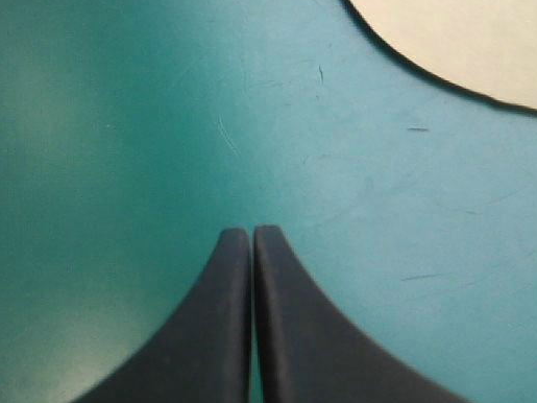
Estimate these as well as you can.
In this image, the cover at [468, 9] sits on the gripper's right.
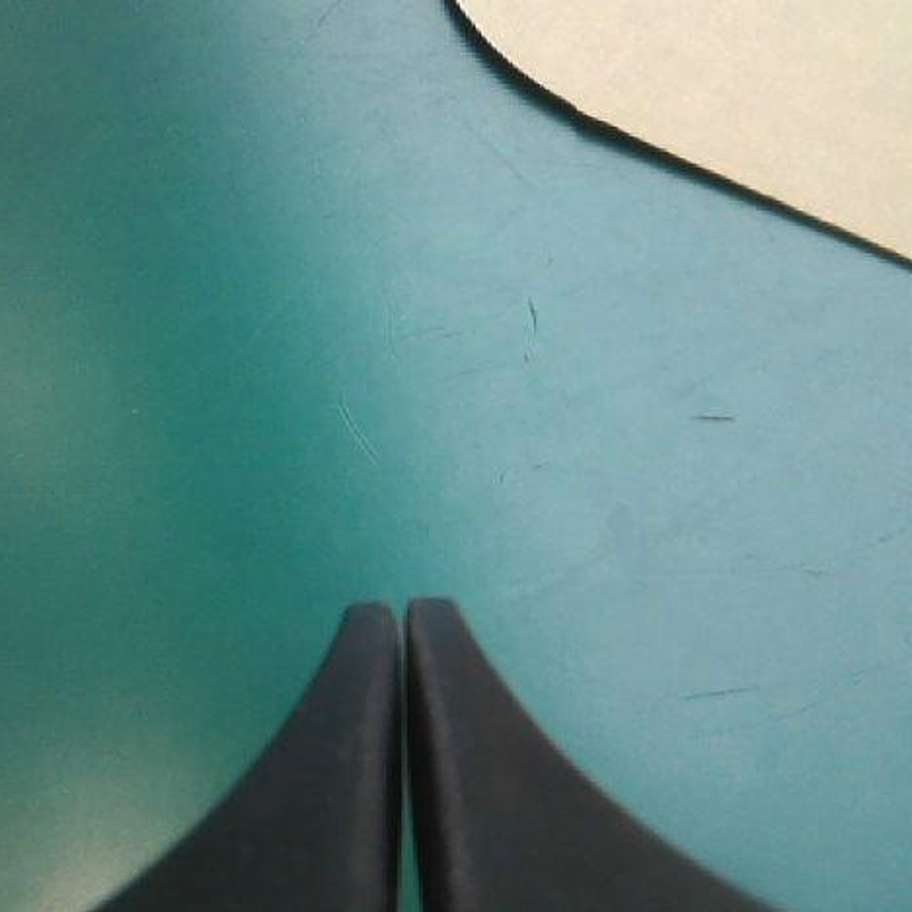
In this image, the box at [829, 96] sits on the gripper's right.
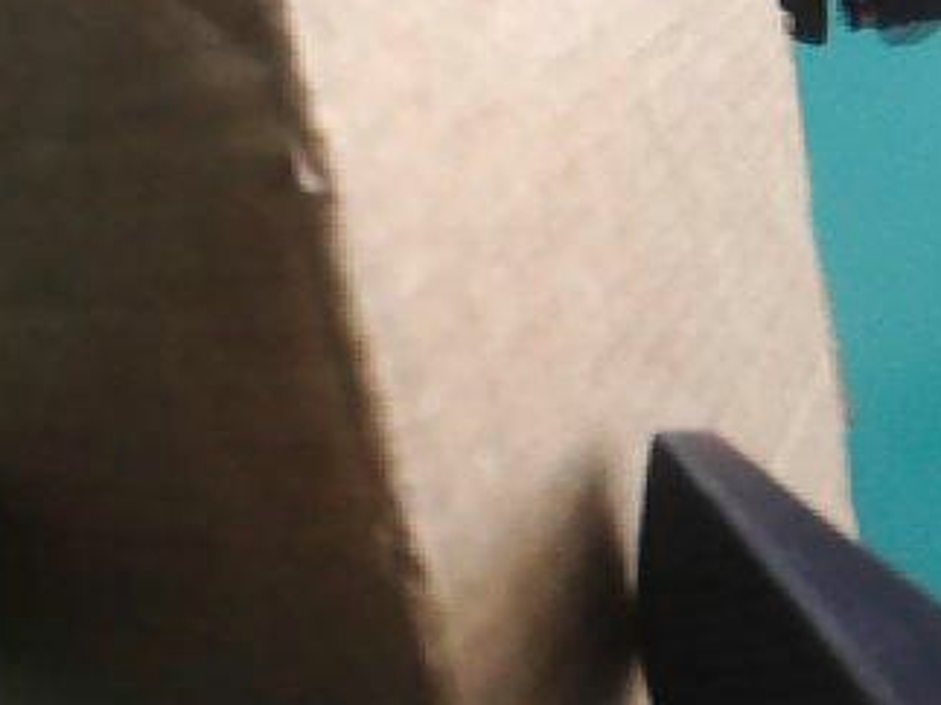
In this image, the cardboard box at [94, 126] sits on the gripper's left.
